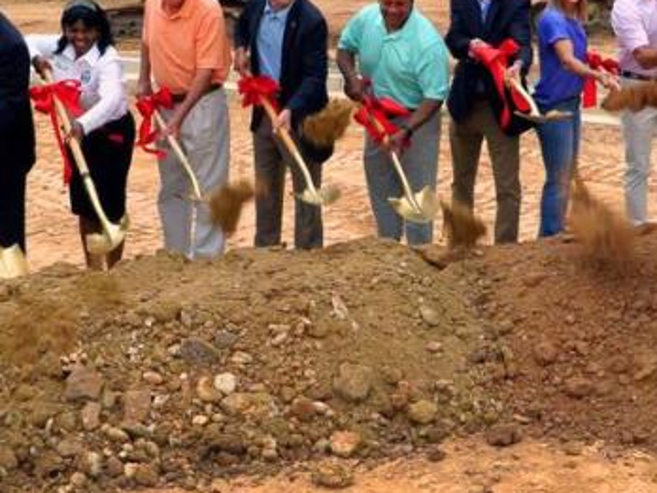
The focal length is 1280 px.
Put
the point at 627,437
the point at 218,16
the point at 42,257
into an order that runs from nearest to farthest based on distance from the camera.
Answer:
the point at 627,437, the point at 218,16, the point at 42,257

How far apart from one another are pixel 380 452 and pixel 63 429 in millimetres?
1123

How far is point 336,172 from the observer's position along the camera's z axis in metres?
9.81

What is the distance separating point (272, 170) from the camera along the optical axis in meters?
6.36

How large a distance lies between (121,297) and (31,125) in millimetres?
1198

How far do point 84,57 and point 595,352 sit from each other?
8.99 feet

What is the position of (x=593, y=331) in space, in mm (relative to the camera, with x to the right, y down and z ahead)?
(1050, 336, 5043)

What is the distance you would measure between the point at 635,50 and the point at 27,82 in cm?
288

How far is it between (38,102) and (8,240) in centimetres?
69

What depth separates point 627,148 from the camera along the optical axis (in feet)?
20.7

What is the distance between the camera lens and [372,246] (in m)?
5.69

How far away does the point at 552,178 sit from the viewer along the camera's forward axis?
20.4 ft

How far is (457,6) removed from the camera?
6.09 meters

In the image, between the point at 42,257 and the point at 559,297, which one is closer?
the point at 559,297

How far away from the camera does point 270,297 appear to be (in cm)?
516

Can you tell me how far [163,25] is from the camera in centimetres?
595

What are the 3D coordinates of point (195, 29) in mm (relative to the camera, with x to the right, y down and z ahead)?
(-617, -1008, 5920)

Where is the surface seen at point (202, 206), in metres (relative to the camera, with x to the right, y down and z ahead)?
(-0.60, -0.19, 6.19)

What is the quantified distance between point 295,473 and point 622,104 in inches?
102

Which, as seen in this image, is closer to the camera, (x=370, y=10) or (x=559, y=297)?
(x=559, y=297)

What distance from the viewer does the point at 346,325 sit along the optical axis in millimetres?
5008

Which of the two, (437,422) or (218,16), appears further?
(218,16)

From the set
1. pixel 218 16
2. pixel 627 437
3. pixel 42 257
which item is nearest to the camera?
pixel 627 437
